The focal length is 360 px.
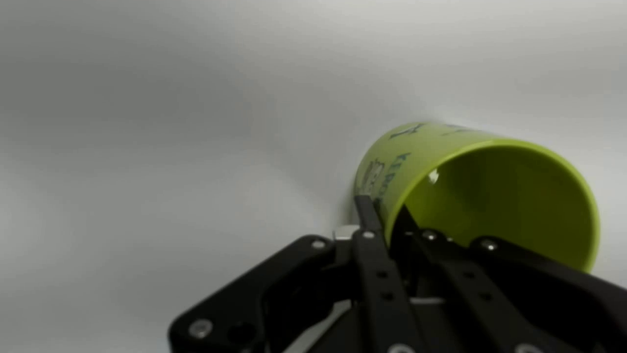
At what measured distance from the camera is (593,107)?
0.720 ft

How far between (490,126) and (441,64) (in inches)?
1.95

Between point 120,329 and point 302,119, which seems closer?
point 302,119

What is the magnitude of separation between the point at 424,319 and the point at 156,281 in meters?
0.195

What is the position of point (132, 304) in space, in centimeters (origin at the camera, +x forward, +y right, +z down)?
(23.5, -12.0, 8.3)

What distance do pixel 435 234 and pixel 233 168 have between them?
5.10 inches

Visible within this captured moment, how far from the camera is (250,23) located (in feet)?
0.647

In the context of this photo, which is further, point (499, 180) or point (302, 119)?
point (302, 119)

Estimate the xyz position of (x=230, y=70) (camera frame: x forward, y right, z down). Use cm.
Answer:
(20.3, -4.8, -6.1)

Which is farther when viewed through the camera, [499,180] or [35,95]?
[35,95]

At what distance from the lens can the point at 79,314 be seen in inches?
9.24

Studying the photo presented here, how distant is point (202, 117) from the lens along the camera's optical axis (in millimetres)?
208

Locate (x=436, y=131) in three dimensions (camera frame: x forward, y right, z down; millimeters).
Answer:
(162, 54, -21)

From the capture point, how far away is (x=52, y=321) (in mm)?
235

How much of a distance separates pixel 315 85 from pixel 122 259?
0.162m

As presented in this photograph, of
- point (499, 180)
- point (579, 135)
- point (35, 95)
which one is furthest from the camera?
point (579, 135)

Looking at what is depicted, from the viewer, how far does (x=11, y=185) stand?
0.695 ft

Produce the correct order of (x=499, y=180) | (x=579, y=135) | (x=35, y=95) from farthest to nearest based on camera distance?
1. (x=579, y=135)
2. (x=35, y=95)
3. (x=499, y=180)

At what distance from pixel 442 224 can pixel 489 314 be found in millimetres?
138

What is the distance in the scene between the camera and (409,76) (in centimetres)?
20.9

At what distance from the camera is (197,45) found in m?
0.199

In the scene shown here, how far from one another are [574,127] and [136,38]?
0.860ft

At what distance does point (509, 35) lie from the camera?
20.7cm
